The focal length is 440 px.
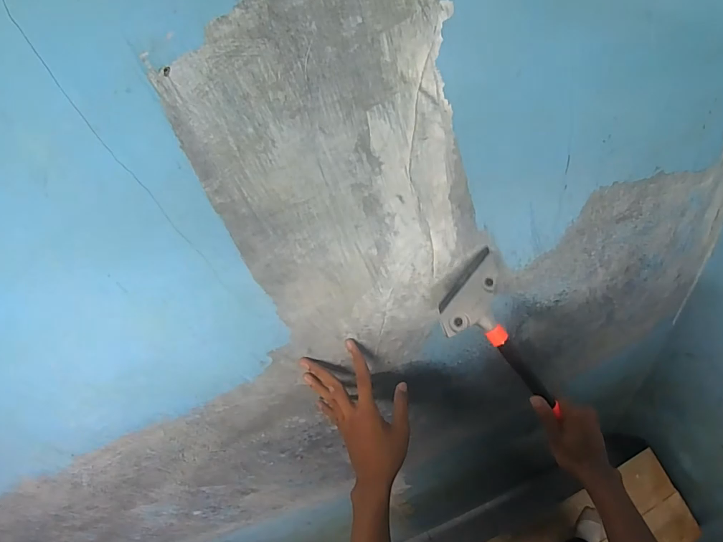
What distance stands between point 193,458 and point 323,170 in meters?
0.51

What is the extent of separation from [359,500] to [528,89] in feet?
1.58

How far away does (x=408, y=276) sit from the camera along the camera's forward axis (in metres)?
0.50

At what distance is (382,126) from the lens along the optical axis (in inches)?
14.01

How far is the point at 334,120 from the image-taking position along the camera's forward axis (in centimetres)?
33.9

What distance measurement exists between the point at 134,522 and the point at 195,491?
0.20 m

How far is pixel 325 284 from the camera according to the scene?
46.4 cm

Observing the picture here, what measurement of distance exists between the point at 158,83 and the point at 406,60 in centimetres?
18.4

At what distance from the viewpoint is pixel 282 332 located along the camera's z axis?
49.3 cm

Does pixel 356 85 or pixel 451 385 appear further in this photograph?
pixel 451 385

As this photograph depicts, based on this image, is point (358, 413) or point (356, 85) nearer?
point (356, 85)

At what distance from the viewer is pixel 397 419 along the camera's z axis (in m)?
0.53

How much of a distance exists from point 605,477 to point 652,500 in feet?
3.81

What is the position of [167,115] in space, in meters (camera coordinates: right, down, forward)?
(-0.143, -0.115, 0.287)

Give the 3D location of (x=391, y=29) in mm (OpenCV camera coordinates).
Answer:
(16, -181, 295)

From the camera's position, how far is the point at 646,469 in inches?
49.62

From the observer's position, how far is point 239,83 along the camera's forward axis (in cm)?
29.2

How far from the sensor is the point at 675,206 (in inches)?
23.00

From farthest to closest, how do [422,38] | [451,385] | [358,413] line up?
[451,385], [358,413], [422,38]

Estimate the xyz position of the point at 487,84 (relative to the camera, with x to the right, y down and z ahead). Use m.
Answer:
(0.103, -0.166, 0.350)

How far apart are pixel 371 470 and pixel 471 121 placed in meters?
0.40

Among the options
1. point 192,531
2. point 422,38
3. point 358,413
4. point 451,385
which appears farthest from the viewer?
point 192,531
